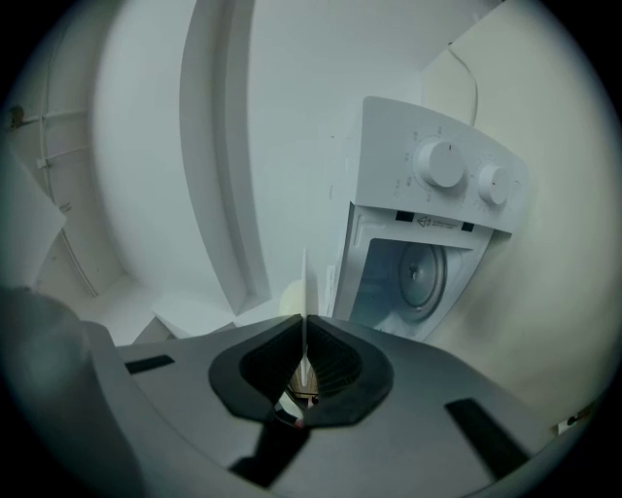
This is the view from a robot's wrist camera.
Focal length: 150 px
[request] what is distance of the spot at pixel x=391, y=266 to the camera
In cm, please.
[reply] I'd estimate 47.1 cm.
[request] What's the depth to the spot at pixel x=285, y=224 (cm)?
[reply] 56.1 cm, roughly.
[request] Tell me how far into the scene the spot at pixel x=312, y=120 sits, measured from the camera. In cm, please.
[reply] About 37.1 cm from the camera.
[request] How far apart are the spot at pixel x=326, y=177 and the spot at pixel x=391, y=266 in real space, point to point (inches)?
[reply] 14.7 in
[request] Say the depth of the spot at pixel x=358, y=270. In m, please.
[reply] Roughly 0.198 m.
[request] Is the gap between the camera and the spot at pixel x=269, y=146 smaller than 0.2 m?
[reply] No.
